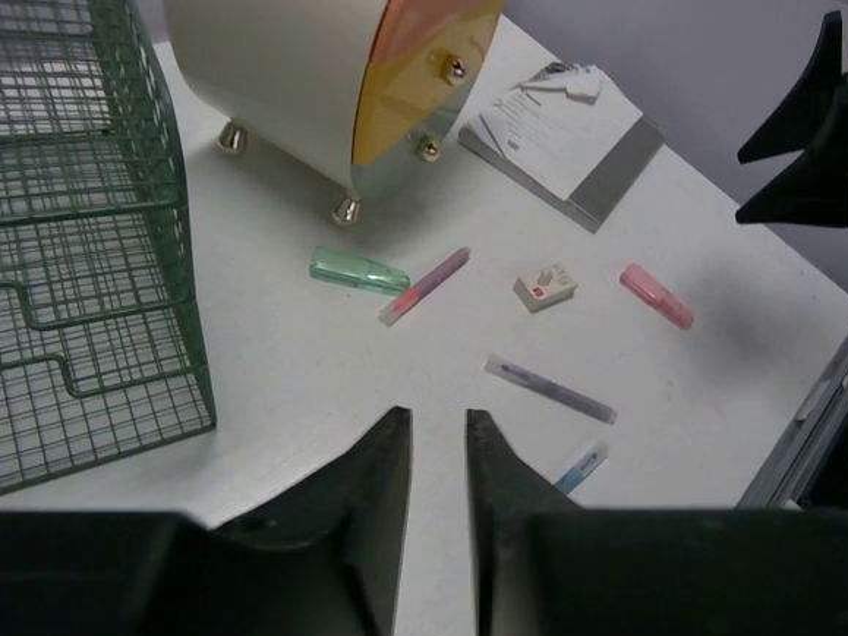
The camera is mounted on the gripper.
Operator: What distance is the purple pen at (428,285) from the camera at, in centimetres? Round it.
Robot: 51 cm
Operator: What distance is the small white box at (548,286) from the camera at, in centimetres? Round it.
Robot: 53 cm
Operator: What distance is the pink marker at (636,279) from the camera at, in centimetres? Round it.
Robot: 58 cm
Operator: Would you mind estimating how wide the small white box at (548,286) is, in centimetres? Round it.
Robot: 3 cm
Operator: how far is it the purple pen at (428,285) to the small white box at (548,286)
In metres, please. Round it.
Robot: 0.11 m
